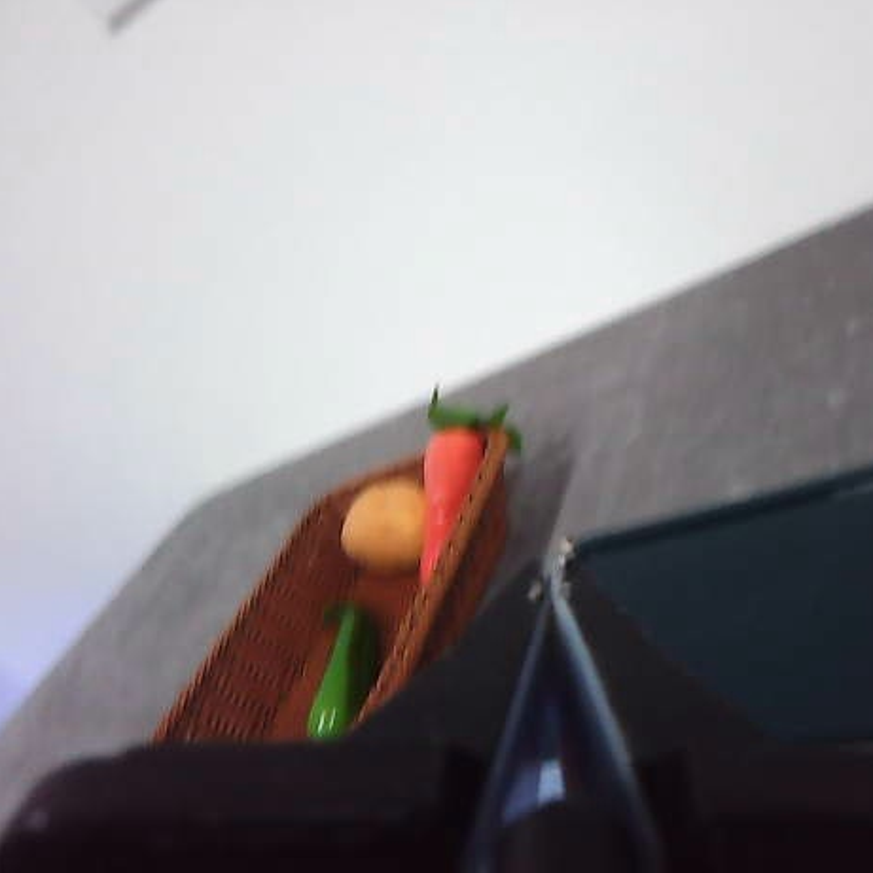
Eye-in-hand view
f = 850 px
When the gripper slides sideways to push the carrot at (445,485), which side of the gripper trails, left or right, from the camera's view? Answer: Right.
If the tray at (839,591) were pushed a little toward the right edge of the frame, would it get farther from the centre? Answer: Yes.
